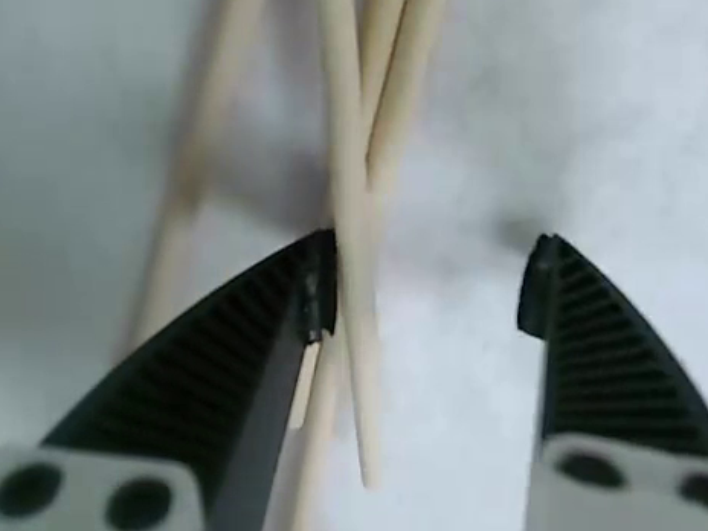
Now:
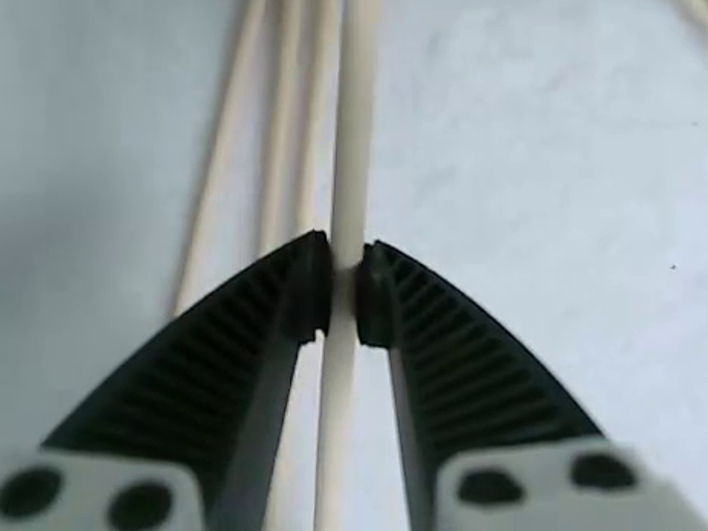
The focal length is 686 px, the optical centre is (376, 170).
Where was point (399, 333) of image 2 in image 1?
on the gripper
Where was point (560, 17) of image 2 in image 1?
out of view
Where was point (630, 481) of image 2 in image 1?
on the gripper
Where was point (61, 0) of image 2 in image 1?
out of view
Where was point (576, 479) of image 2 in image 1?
on the gripper
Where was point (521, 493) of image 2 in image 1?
on the gripper
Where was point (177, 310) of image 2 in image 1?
[163, 275]
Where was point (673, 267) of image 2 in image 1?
out of view
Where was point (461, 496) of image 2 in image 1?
on the gripper
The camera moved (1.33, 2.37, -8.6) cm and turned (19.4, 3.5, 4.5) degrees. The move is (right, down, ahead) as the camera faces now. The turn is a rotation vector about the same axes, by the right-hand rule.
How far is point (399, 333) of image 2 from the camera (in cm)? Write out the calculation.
In image 1: it moves with the camera, so can't triangulate
Estimated depth ≈ 11.0 cm
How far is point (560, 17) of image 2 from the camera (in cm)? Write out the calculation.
In image 1: out of view, so can't triangulate
Estimated depth ≈ 19.5 cm
